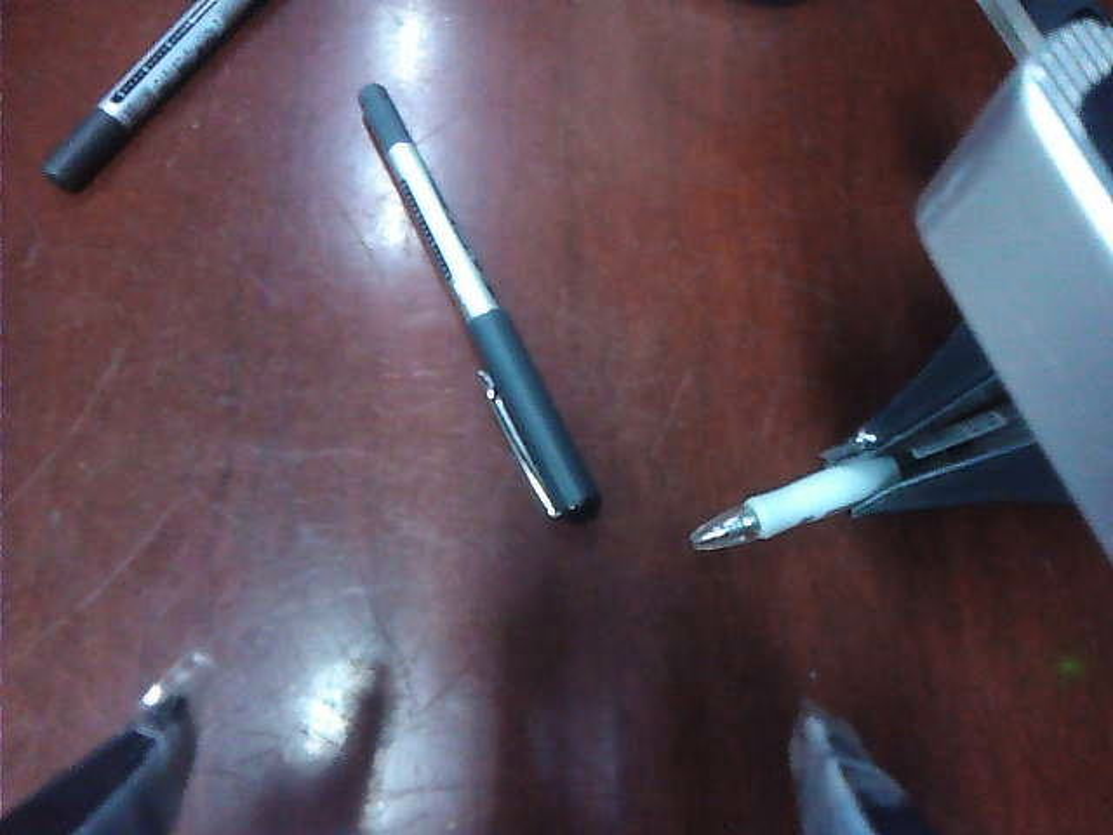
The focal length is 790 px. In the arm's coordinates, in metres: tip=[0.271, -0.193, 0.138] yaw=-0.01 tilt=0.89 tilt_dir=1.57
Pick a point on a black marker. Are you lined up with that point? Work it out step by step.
Black marker: at (479, 305)
Spot straight below the gripper: (530, 738)
Error right in the image ≈ -0.017 m
Error up in the image ≈ 0.106 m
Image right, in the arm's axes = (cos(yaw), sin(yaw)) = (cos(-0.01), sin(-0.01)) = (1.000, -0.010)
Image up, in the arm's axes = (-sin(yaw), cos(yaw)) = (0.010, 1.000)
Move = error right × image right + error up × image up = -0.017 × (1.000, -0.010) + 0.106 × (0.010, 1.000) = (-0.016, 0.106) m
Target = tip + move = (0.271, -0.193) + (-0.016, 0.106) = (0.255, -0.087) m
Distance to move = √((-0.016)² + 0.106²) = 0.107 m
Lined up (within 0.02 m)? 0.107 ≥ 0.02, so no
